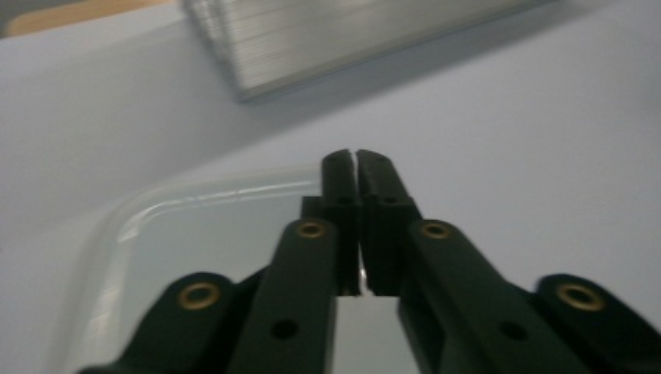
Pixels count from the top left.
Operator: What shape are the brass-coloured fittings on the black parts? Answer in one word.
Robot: Round
Operator: Find the real distance, not the image one, between the dish at 194,251 and the spot at 630,17. Give it in meters.
Robot: Best guess: 0.500 m.
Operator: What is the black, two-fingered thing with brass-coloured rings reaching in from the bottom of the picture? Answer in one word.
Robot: Gripper
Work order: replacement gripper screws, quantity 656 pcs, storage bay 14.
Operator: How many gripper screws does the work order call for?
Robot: The work order calls for 656 pcs of gripper screws.
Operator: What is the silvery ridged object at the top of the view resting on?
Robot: The silvery ridged object is resting on a white surface.
